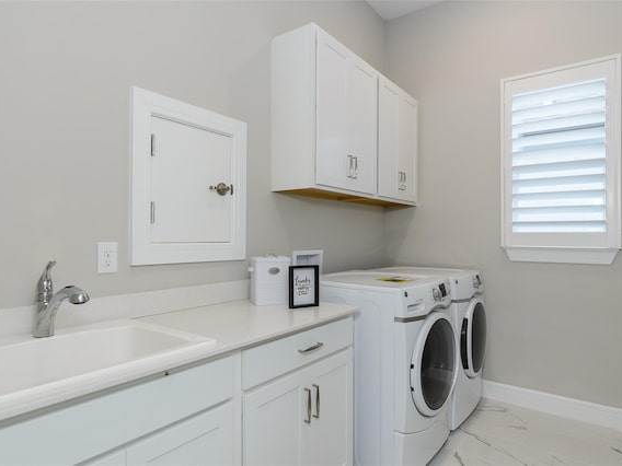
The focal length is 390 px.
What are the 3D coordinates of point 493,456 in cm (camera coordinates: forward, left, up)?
(205, -95, -117)

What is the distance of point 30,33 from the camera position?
4.10 ft

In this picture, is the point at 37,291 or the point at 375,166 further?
the point at 375,166

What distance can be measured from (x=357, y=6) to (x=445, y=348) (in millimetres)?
2458

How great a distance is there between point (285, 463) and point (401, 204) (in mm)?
2048

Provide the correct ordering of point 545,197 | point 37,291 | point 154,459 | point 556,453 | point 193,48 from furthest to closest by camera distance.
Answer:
point 545,197 > point 556,453 > point 193,48 > point 37,291 > point 154,459

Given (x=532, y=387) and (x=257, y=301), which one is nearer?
(x=257, y=301)

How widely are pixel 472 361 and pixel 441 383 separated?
1.43 ft

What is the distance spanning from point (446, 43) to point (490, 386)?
2.53 m

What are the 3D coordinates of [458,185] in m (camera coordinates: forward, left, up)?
(2.91, -1.09, 0.35)

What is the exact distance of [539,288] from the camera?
2600 mm

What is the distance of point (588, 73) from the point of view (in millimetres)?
2393

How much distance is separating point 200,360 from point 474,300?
1910 mm

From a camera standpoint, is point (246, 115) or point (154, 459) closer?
point (154, 459)

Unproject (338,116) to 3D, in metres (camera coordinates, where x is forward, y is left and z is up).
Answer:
(2.16, -0.15, 0.64)

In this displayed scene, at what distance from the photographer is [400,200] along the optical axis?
2813mm

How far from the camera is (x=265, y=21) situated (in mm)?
2106

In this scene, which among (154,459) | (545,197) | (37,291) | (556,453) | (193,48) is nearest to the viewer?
(154,459)

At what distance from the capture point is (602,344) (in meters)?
2.40

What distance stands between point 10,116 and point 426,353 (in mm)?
1896

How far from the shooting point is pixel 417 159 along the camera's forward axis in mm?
3078

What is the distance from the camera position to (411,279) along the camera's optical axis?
217 centimetres

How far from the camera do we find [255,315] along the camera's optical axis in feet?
5.23
